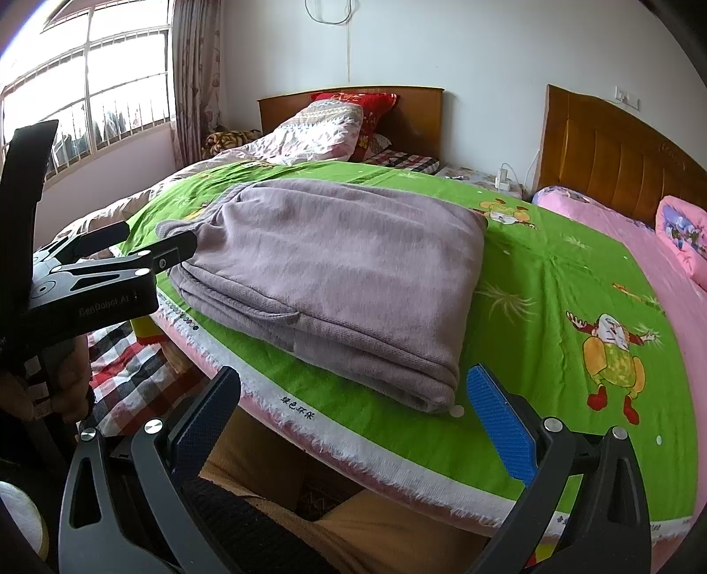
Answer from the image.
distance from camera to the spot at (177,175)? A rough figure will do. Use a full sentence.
The camera sees the spot at (177,175) at a depth of 42in.

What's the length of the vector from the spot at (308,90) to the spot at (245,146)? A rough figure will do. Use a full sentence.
The spot at (308,90) and the spot at (245,146) sit about 27in from each other.

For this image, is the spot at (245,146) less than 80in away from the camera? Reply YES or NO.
YES.

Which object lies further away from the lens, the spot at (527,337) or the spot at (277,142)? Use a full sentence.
Between the spot at (527,337) and the spot at (277,142), the greater distance from the camera belongs to the spot at (277,142).

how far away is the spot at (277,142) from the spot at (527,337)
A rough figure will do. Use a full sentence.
As the crow flies, the spot at (527,337) to the spot at (277,142) is 64in.

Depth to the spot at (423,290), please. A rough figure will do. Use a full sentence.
The spot at (423,290) lies at roughly 7in from the camera.

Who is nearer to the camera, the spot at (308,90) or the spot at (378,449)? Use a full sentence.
Between the spot at (378,449) and the spot at (308,90), the nearer to the camera turns out to be the spot at (378,449).

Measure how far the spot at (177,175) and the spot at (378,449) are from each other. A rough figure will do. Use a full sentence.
Measured point to point, the spot at (177,175) and the spot at (378,449) are 57in apart.

